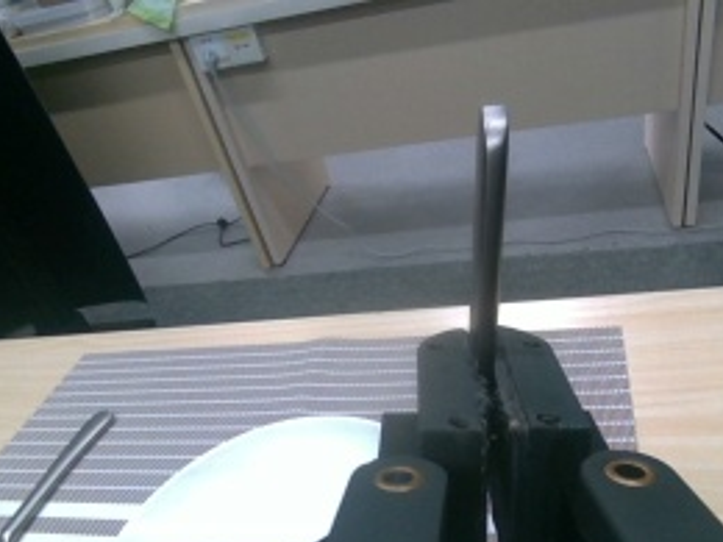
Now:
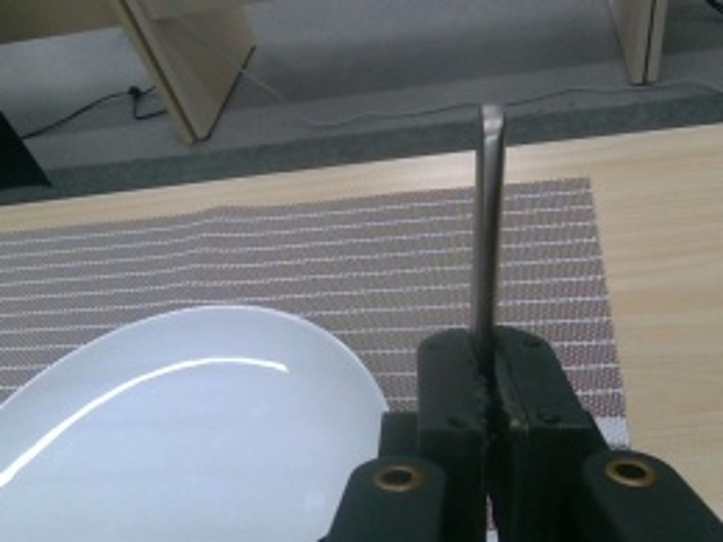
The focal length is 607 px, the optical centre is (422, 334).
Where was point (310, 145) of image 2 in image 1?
[374, 274]
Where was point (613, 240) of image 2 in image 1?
[638, 377]
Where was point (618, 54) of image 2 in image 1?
[658, 200]
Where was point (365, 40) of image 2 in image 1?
[427, 183]
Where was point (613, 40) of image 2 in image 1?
[653, 188]
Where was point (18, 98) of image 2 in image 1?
[123, 225]
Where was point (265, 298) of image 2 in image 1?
[364, 412]
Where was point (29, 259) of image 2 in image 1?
[175, 373]
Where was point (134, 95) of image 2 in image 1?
[221, 225]
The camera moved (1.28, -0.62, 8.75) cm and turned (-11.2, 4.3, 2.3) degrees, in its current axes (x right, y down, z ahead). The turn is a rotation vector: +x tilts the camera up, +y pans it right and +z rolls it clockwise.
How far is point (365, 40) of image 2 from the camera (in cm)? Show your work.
Same point in image 1: (427, 183)
Lens distortion: small
Corrected for the turn = (427, 183) rotated by (11.2, -4.3, -2.3) degrees = (371, 49)
Parallax in y = 49 − 40 = 9 px, too small to triangulate
Estimated depth ≈ 193.1 cm
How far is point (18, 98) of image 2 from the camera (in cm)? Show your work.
Same point in image 1: (123, 225)
Lens distortion: small
Corrected for the turn = (123, 225) rotated by (11.2, -4.3, -2.3) degrees = (38, 103)
Parallax in x = 38 − 18 = 20 px
Pixels from centre = 38 − 422 = -384 px
Depth = (focal length × move right − pixels from centre × move ahead) ÷ parallax = (607 × 1.28 − (-384) × 8.75) ÷ 20 = (776.96 − (-3360)) ÷ 20 = 4136.96 ÷ 20 = 206.8 cm
